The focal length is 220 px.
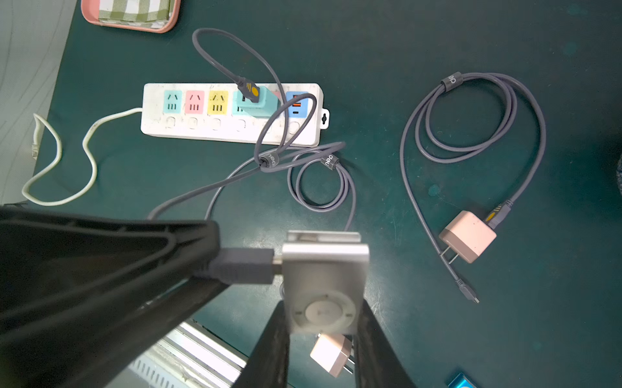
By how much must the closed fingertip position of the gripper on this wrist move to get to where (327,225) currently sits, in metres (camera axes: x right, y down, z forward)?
(0.012, -0.001, 0.228)

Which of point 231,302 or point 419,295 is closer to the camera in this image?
point 419,295

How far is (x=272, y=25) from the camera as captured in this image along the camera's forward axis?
351 millimetres

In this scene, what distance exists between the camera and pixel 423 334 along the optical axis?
290 millimetres

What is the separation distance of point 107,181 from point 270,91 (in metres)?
0.39

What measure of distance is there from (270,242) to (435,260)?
9.30 inches

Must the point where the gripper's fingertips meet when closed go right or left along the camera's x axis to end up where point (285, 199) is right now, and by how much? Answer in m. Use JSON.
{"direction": "left", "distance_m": 0.052}

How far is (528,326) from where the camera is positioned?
0.26 m

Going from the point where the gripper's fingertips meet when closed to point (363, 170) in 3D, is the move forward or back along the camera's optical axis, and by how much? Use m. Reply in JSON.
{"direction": "forward", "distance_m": 0.218}

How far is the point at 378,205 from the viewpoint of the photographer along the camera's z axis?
1.008ft

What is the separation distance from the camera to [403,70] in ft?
1.00

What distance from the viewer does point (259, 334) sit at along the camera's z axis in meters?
0.35

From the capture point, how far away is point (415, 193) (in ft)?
0.97

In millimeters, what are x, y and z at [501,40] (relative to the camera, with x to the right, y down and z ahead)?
(233, -178, 278)

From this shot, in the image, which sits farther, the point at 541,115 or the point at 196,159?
the point at 196,159

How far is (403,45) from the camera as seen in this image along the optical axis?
30.5 centimetres

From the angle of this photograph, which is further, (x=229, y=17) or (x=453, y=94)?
(x=229, y=17)

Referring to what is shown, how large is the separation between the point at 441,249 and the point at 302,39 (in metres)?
0.35

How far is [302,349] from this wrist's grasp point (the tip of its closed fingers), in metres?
0.29

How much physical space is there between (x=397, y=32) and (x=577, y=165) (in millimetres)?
271

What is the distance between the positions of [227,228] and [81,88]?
0.43 meters

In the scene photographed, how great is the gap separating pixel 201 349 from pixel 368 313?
0.41 meters

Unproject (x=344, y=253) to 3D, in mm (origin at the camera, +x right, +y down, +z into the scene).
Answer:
(8, 19, 69)

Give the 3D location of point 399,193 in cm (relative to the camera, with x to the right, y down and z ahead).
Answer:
(11.1, 0.5, 30.1)

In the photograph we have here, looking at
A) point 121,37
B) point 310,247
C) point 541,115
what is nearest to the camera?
point 310,247

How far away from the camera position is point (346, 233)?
0.246 ft

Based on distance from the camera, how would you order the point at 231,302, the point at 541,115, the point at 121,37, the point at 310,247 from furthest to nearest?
the point at 121,37, the point at 231,302, the point at 541,115, the point at 310,247
